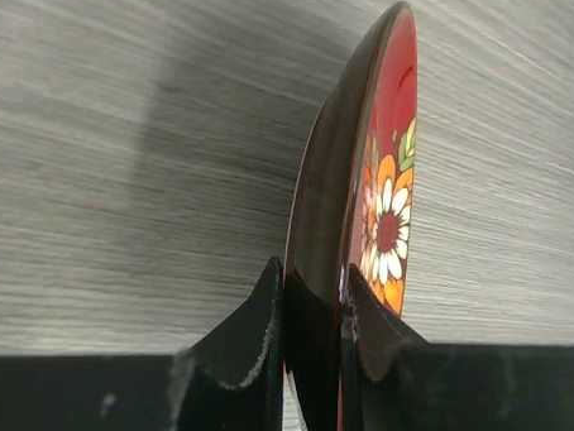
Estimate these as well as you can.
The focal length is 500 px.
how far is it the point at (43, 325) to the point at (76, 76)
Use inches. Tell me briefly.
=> Around 3.2 inches.
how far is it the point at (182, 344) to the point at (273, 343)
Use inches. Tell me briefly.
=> Around 4.5 inches.
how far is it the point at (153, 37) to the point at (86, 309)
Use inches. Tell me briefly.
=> Around 3.8 inches.
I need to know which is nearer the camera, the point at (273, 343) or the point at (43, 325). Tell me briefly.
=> Going with the point at (273, 343).
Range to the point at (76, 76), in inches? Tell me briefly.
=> It's roughly 6.4 inches from the lens.
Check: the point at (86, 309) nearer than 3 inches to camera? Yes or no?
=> No
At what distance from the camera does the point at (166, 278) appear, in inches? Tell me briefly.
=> 7.3 inches from the camera.
